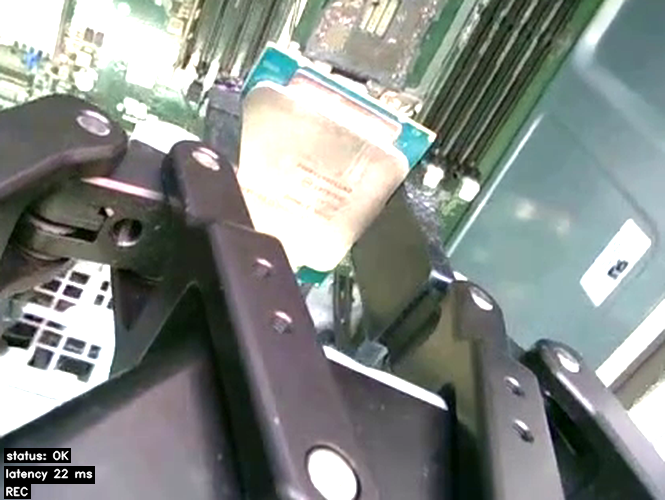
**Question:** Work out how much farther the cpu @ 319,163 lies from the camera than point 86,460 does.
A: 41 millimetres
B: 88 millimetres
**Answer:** B

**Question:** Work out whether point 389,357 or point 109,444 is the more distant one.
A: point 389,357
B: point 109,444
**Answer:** A

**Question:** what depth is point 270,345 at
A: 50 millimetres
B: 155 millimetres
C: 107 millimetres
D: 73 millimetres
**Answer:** D

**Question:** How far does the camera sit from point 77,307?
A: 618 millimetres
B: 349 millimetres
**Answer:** B

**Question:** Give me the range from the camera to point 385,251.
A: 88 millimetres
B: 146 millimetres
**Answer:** B

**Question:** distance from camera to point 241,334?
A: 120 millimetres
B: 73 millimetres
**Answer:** B

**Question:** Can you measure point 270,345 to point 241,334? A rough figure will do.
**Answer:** 4 millimetres

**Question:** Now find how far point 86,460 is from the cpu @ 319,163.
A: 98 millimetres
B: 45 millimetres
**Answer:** A

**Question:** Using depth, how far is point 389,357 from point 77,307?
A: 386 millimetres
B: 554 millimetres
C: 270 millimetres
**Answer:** C

